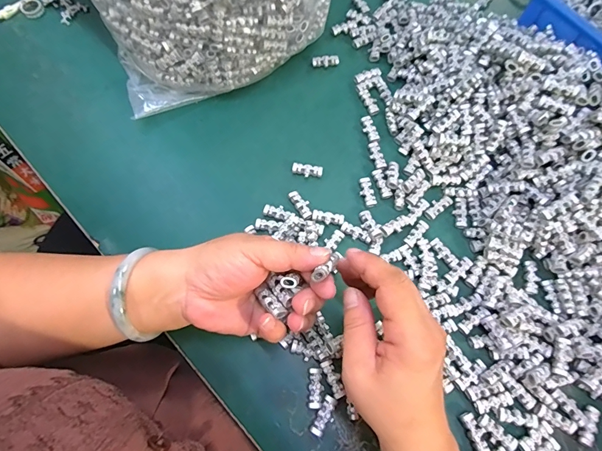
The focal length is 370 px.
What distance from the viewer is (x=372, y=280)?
0.761 ft

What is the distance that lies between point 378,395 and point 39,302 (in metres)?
0.227

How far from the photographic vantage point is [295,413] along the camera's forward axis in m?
0.293

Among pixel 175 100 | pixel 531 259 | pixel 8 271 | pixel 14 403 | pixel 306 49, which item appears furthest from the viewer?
pixel 306 49

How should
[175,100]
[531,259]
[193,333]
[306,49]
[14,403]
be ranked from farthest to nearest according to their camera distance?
[306,49]
[175,100]
[531,259]
[193,333]
[14,403]

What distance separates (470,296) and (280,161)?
0.218 meters

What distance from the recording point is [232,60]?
0.358 meters

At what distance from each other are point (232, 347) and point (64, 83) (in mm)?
325

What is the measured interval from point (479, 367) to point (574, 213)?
162mm

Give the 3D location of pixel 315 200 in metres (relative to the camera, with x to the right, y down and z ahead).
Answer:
(0.014, -0.024, 0.359)

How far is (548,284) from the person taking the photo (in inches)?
13.12

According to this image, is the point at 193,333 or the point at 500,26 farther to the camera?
the point at 500,26

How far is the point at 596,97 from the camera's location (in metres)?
0.329

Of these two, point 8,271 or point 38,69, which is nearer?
point 8,271

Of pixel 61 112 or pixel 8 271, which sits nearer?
pixel 8 271

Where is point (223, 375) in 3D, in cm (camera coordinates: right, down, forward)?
(-6.4, 12.4, 30.1)

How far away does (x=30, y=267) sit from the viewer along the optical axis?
253 mm

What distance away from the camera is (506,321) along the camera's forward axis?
30.6cm

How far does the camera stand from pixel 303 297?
0.253 metres

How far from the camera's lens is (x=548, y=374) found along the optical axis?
30.2 cm

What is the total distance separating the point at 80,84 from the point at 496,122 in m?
0.424

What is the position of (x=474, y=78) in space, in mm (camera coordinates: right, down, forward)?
(168, -142, 358)

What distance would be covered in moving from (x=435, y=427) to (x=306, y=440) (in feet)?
0.362
